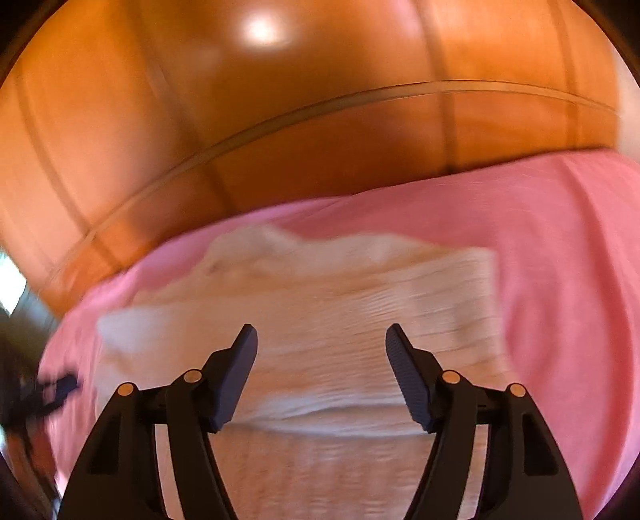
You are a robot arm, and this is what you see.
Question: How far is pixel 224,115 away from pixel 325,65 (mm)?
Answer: 158 millimeters

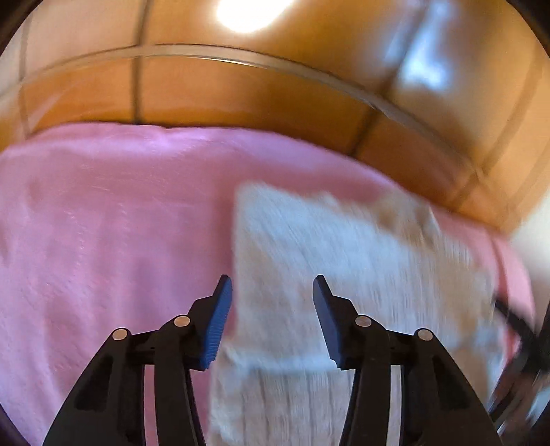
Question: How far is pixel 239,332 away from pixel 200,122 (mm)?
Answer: 317 millimeters

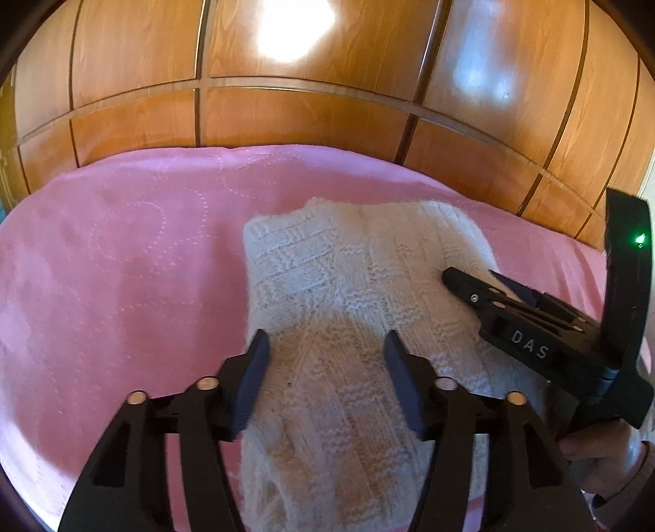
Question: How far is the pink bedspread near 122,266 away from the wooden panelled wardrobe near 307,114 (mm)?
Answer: 390 millimeters

